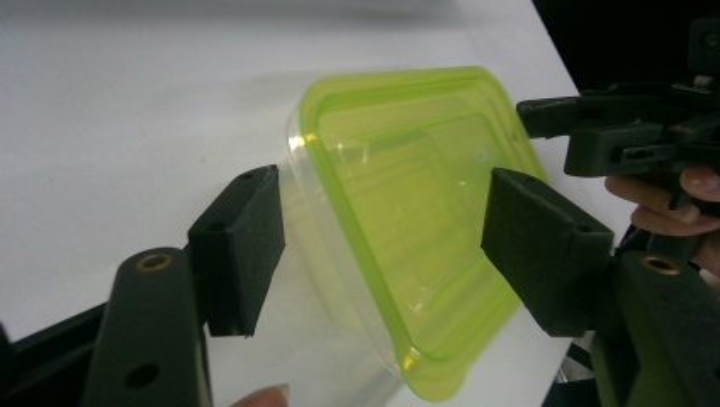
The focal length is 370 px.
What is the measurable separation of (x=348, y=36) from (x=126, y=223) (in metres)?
0.166

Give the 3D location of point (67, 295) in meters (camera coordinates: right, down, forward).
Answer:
(-0.084, 0.026, 0.105)

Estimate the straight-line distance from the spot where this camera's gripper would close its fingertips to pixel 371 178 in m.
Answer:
0.084

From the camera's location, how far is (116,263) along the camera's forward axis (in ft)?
0.377

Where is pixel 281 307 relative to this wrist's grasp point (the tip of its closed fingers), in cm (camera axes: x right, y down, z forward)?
(-3.6, 4.5, 3.6)

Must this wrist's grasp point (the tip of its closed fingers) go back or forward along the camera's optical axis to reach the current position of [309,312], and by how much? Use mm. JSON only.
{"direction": "forward", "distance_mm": 43}

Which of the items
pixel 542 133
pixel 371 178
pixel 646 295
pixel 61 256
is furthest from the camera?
pixel 542 133

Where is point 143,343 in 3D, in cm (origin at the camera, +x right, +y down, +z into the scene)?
(-3.1, 2.0, 5.2)

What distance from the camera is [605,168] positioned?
178 millimetres

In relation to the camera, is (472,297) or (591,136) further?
(472,297)

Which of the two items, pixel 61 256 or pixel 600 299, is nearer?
pixel 600 299

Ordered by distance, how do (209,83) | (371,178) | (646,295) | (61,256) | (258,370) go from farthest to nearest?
(371,178)
(209,83)
(258,370)
(61,256)
(646,295)

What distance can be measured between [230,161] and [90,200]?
5.0cm

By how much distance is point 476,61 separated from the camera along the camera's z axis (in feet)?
1.061

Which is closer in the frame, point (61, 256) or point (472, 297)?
point (61, 256)

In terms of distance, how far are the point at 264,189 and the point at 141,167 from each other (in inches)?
2.50

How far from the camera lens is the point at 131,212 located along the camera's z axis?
4.79 inches

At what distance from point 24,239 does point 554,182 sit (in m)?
0.368

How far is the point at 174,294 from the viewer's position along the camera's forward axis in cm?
6.2

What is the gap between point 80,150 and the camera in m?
0.118

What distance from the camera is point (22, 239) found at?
0.103m

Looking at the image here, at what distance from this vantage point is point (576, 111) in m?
0.230

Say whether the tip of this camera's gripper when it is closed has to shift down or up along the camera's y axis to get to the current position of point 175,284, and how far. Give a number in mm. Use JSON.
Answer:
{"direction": "down", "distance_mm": 19}

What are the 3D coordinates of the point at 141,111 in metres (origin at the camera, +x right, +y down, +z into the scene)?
(-0.080, -0.034, 0.134)

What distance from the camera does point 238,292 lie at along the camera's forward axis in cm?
7.5

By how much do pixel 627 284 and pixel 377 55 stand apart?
20.6cm
